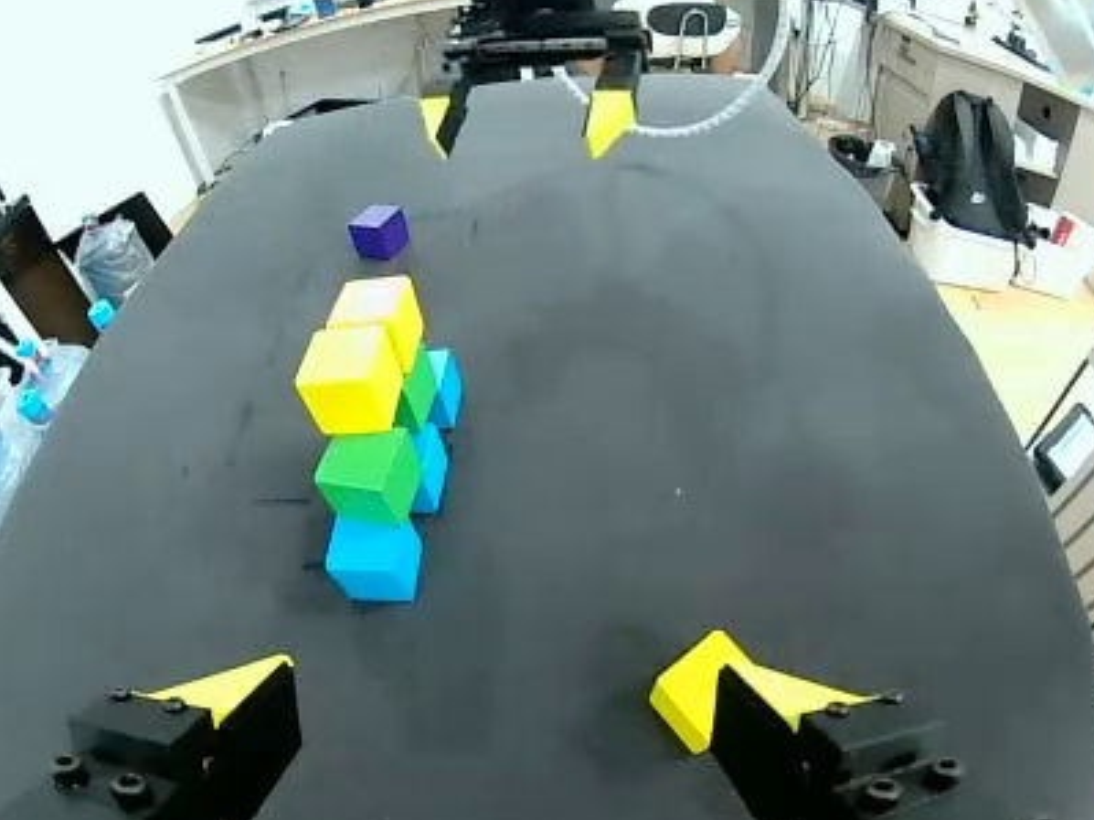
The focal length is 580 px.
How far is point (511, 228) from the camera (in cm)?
40.9
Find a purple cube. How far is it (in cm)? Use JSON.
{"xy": [382, 231], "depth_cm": 38.8}
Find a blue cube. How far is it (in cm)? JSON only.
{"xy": [377, 555], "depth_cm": 22.5}
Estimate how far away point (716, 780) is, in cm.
18.0
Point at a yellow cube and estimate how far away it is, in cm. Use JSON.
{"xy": [352, 377], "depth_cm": 20.4}
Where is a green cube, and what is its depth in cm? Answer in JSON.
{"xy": [371, 473], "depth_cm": 21.4}
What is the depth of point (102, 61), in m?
1.684
